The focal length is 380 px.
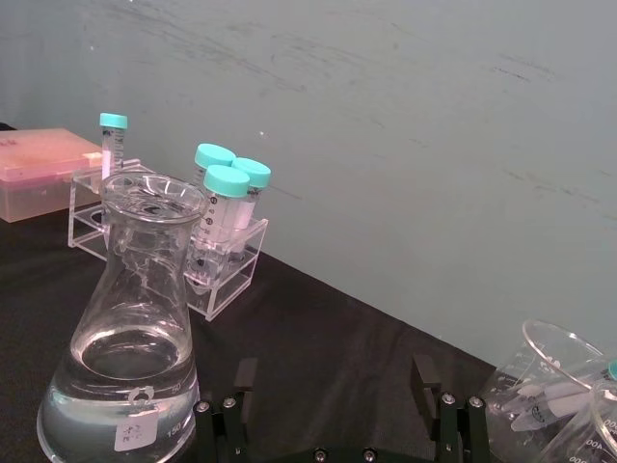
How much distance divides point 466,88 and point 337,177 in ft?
0.81

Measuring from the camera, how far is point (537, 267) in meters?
0.62

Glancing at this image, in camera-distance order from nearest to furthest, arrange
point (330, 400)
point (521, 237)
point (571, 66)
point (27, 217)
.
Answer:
point (330, 400) → point (27, 217) → point (571, 66) → point (521, 237)

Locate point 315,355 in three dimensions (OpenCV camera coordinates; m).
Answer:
(0.007, 0.109, 0.336)

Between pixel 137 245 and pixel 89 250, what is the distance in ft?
0.78

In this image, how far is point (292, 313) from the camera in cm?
36.8

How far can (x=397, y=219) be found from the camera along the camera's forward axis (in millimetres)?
674

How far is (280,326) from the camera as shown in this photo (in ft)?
1.15

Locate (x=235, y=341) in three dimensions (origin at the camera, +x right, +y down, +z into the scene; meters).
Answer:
(-0.061, 0.092, 0.319)

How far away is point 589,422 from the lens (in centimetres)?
23.3

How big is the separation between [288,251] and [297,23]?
41.2 cm

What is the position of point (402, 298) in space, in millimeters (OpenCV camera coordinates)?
(180, 126, 723)

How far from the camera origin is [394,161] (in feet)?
2.11

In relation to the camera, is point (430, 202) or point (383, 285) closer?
point (430, 202)

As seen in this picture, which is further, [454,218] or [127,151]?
[127,151]

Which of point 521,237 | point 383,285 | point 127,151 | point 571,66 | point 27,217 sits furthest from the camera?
point 127,151

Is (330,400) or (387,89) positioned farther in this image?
(387,89)

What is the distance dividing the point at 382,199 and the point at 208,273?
42.7 centimetres

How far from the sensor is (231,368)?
297 millimetres

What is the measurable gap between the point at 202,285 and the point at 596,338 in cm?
66.4

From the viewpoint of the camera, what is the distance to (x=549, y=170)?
1.870 feet

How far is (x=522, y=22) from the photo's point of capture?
0.52 metres

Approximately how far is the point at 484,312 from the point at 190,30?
2.418 ft
